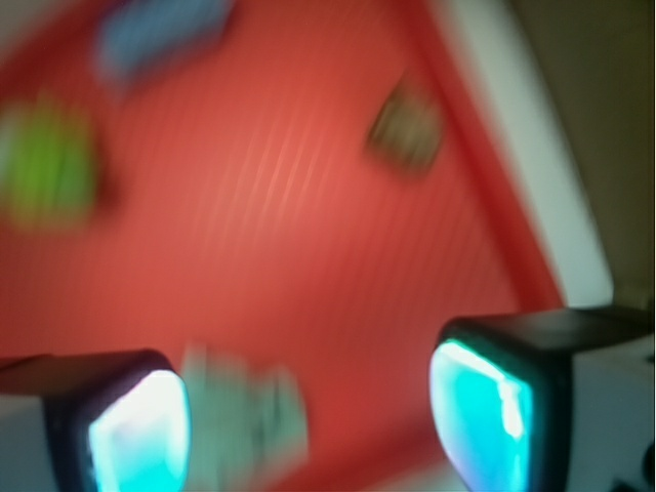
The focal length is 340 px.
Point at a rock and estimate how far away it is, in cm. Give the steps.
Pixel: (405, 128)
Edge pixels: (392, 162), (427, 98)
Span in the image = √((427 − 392)² + (162 − 98)²) = 73 px
Real span ≈ 3.9 cm
Depth = focal length × real span / span in the image = 340 × 3.9 / 73 = 18.2 cm
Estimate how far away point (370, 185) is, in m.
0.184
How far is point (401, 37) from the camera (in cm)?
17.9
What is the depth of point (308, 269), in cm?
18.7
